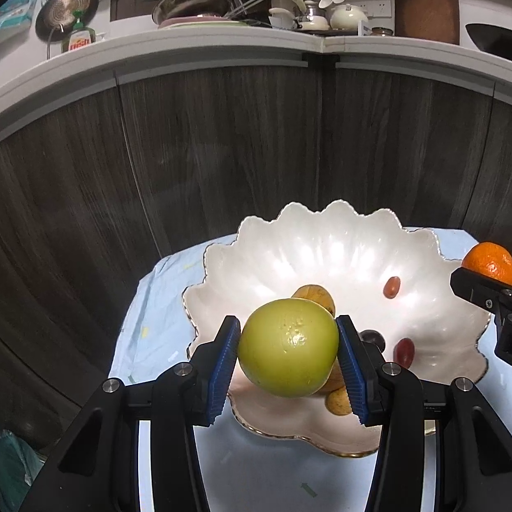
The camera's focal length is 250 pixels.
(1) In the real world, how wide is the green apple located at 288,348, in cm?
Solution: Somewhere near 4.0 centimeters.
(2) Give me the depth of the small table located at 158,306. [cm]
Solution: It's roughly 26.8 centimeters from the lens.
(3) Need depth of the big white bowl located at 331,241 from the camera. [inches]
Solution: Estimated at 12.4 inches.
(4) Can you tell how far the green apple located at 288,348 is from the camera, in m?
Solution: That's 0.091 meters.
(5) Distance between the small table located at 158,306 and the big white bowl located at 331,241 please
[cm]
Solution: The distance is about 22.7 centimeters.
